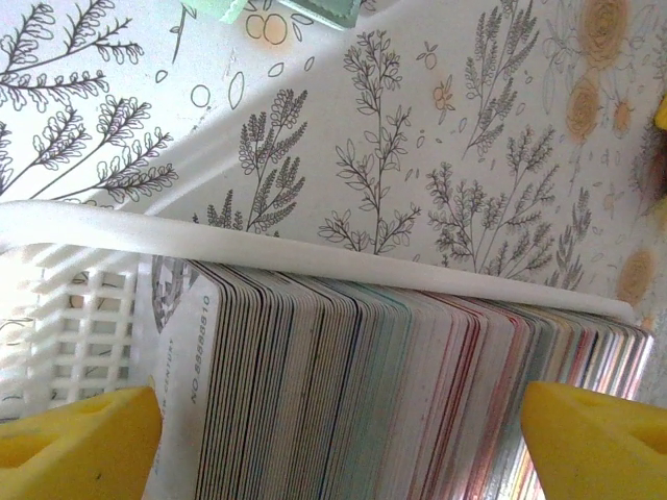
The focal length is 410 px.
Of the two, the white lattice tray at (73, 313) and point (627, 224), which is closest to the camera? white lattice tray at (73, 313)
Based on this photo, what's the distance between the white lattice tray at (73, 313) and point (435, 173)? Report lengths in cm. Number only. 14.1
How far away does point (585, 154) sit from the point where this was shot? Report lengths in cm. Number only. 22.0
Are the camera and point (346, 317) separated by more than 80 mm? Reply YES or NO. YES.
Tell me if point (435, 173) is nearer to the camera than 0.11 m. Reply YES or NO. NO.
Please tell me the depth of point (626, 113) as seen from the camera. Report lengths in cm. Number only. 23.0
